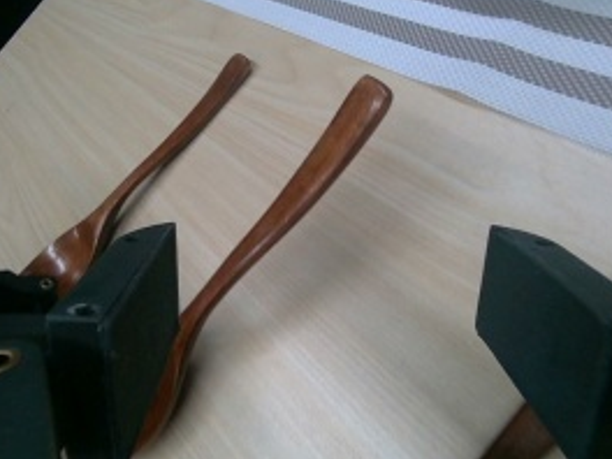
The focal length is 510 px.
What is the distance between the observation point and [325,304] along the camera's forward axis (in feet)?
0.618

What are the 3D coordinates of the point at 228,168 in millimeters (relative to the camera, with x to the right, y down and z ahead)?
(-38, -30, 244)

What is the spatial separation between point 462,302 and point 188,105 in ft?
0.613

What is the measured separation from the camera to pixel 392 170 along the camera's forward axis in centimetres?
19.9

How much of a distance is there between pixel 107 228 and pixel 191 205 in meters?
0.049

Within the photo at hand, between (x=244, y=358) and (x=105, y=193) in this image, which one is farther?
(x=105, y=193)

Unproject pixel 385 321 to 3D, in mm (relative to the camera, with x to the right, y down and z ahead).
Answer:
(27, 31, 175)

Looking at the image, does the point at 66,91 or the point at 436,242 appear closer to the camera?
the point at 436,242

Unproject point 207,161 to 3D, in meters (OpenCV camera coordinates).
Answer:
(-0.050, -0.035, 0.252)

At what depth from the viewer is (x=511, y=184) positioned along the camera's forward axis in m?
0.175

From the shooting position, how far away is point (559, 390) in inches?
2.98

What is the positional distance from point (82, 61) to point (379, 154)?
26.9cm

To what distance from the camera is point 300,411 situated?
17.6 centimetres

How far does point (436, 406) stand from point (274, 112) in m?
0.152

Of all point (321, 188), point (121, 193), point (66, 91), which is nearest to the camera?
point (321, 188)

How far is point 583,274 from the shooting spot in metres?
0.078

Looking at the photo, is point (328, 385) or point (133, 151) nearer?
point (328, 385)

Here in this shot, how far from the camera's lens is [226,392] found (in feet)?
0.632

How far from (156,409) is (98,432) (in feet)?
0.432

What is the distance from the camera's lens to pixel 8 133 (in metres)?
0.372

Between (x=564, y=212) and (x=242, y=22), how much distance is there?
0.681 feet

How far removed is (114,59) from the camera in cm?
34.1

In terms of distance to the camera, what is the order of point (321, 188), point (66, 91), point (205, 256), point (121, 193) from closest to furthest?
point (321, 188) < point (205, 256) < point (121, 193) < point (66, 91)
